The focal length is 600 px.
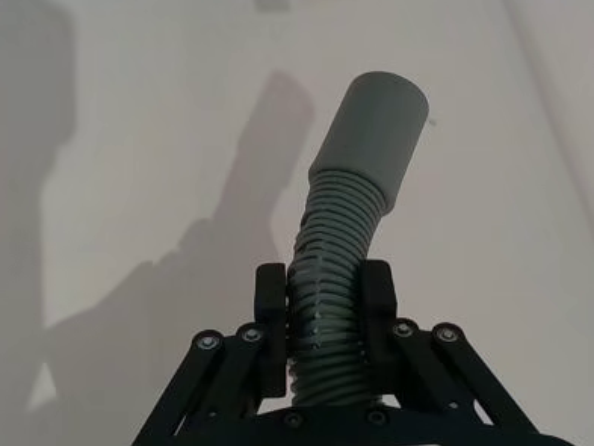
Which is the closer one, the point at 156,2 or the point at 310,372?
the point at 310,372

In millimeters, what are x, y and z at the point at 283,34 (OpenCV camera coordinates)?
(-6, -89, 278)

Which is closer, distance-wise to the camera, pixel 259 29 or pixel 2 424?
pixel 2 424

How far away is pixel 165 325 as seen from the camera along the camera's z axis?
0.720 feet

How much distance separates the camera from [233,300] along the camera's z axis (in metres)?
0.238

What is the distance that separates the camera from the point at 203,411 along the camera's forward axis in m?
0.131

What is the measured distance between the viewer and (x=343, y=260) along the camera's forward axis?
165mm

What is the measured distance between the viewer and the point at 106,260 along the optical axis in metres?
0.210

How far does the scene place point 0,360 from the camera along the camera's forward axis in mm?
184

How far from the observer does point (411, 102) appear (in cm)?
18.2

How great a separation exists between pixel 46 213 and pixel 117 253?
0.028 metres

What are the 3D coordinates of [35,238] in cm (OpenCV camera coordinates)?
(-8.6, 0.5, 19.6)

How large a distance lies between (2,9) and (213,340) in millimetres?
138

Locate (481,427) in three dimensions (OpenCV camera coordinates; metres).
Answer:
(0.036, 0.040, 0.115)

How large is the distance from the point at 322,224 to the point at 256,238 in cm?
8.4

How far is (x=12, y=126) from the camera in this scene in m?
0.195

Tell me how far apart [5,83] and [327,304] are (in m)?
0.130

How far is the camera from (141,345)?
0.213m

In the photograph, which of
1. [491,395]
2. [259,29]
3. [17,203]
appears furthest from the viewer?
[259,29]

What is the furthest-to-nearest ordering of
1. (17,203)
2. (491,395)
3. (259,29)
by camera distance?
(259,29), (17,203), (491,395)

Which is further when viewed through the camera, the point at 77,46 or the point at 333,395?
the point at 77,46

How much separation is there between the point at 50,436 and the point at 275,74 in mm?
172

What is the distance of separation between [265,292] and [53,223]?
84mm
